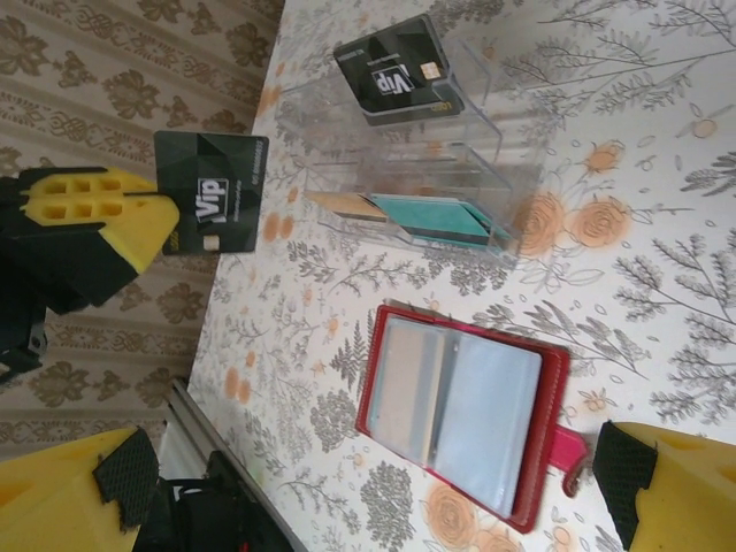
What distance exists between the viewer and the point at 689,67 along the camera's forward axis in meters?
0.229

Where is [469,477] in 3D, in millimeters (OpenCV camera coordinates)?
(60, 123, 273)

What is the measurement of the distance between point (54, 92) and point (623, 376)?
2.293 ft

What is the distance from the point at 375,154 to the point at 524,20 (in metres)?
0.161

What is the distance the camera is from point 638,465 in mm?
80

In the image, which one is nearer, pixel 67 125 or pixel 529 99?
pixel 529 99

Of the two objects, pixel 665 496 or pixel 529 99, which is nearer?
pixel 665 496

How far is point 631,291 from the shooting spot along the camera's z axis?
0.758 ft

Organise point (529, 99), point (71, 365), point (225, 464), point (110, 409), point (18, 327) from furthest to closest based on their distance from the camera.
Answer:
point (110, 409)
point (71, 365)
point (225, 464)
point (529, 99)
point (18, 327)

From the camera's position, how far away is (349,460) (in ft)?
1.222

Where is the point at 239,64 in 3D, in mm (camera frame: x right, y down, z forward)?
(-208, -333, 706)

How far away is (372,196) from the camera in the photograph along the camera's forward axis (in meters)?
0.323

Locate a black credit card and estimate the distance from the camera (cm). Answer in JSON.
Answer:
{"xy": [215, 190], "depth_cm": 24.8}

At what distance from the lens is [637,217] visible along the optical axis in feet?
0.770

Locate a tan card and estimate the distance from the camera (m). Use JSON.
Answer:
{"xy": [346, 204], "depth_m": 0.373}

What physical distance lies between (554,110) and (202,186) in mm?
220

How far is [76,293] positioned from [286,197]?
324 millimetres

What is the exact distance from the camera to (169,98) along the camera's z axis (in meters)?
0.654

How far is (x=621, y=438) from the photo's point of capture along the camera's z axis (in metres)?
0.085
